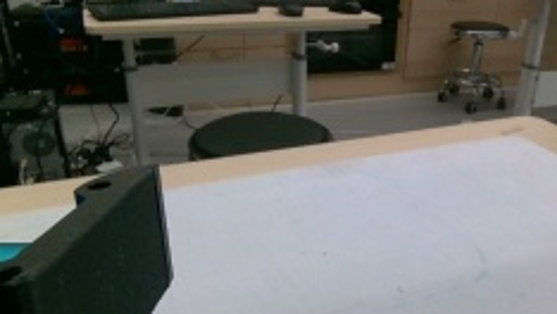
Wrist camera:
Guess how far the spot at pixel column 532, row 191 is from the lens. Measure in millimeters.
~427 millimeters.
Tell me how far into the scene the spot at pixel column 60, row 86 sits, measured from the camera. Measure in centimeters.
~265.4 centimeters.
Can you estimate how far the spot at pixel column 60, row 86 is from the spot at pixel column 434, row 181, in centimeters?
~252.2 centimeters.
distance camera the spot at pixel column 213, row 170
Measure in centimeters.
~51.8 centimeters.
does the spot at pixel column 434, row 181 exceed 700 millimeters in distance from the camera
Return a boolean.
False
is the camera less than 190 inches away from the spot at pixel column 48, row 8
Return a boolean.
True
